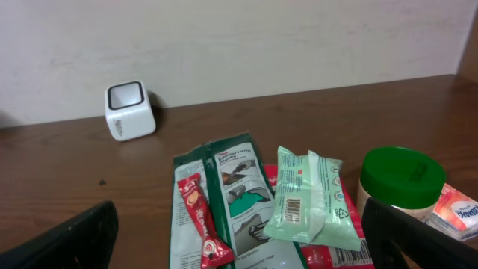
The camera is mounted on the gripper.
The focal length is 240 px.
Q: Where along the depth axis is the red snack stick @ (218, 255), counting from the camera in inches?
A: 9.0 inches
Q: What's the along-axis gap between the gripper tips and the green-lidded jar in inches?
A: 4.5 inches
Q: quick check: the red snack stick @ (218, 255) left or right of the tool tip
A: left
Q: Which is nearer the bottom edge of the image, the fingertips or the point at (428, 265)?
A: the point at (428, 265)
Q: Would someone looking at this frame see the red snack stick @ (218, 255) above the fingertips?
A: no
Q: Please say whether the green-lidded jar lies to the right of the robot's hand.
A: yes
